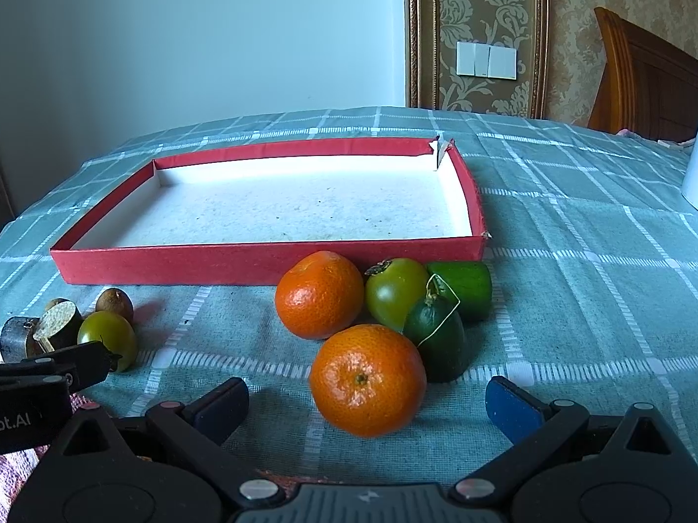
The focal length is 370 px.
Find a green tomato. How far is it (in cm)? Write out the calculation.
Pixel: (396, 292)
Opposite edges: (373, 318), (410, 259)
Apparent span = sqrt((410 - 373)**2 + (318 - 259)**2) = 70 px
True span ~ 3.4 cm
Distance from the camera = focal length * true span / apparent span = 370 * 3.4 / 70 = 18.0 cm
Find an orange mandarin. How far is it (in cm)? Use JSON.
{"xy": [368, 379], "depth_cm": 12.6}
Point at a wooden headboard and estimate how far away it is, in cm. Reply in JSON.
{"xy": [643, 88], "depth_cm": 78.5}
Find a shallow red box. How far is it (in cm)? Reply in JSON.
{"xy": [184, 263], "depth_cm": 21.0}
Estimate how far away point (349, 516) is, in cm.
5.0
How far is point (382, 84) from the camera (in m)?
0.834
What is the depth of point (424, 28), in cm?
68.9
